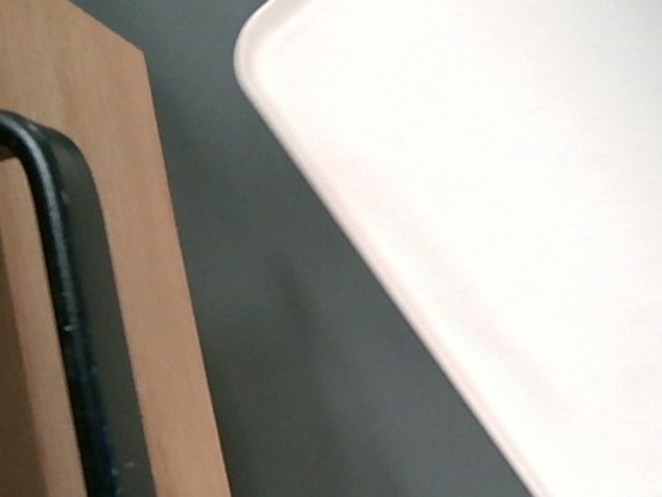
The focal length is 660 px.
Q1. What's the camera's distance to the point at [455, 264] in mm? Leave out the unit.
A1. 373

Q2. What distance separates the grey table located at [326, 443] from the white tray located at [601, 204] in mm? Leave out the unit.
A2. 208

Q3. Can you tell how far the grey table located at [326, 443] is from the camera in mm? Leave out the unit.
A3. 387

